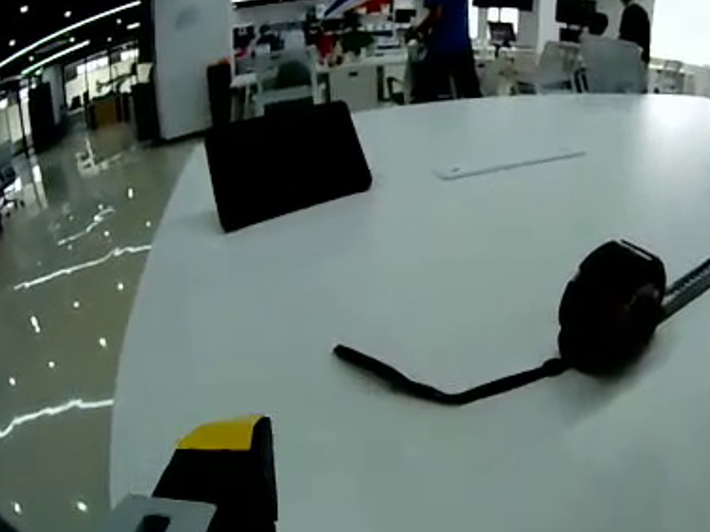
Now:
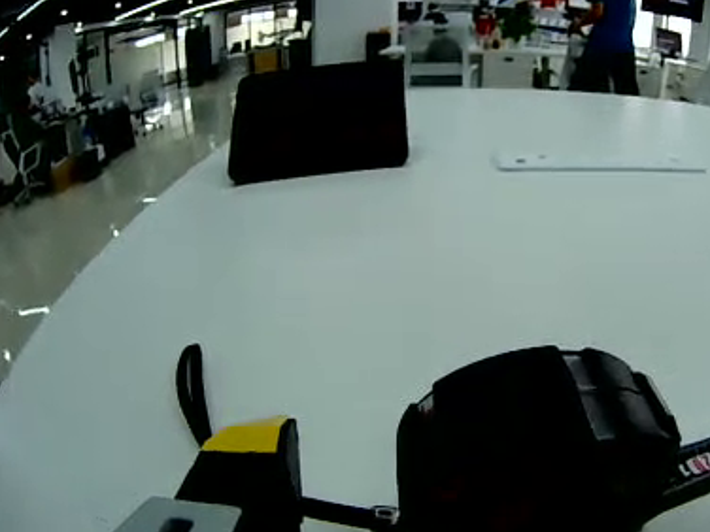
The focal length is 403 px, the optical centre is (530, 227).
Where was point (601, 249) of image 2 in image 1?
[548, 219]
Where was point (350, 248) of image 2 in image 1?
[388, 253]
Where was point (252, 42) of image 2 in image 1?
[90, 94]
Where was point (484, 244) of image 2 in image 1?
[476, 230]
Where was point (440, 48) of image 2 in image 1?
[290, 72]
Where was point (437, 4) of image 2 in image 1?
[268, 25]
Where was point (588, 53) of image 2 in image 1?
[429, 57]
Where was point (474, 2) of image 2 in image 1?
[302, 18]
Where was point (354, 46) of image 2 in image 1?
[195, 82]
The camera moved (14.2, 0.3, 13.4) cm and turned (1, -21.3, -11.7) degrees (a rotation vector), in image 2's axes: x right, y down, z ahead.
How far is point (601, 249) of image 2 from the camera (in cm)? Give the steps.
Same point in image 1: (548, 219)
Lens distortion: small
Without the rotation = (548, 219) rotated by (-1, 21.3, 11.7) degrees = (708, 246)
Parallax in x = 708 - 601 = 107 px
Pixels from centre = 708 - 530 = 178 px
Depth = (focal length * move right - pixels from centre * move ahead) / parallax = (403 * 14.2 - 178 * 13.4) / 107 = (5722.6 - 2385.2) / 107 = 3337.4 / 107 = 31.2 cm
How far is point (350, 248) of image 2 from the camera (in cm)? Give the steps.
Same point in image 1: (388, 253)
Lens distortion: too large to triangulate
Depth by eye ~ 28.9 cm
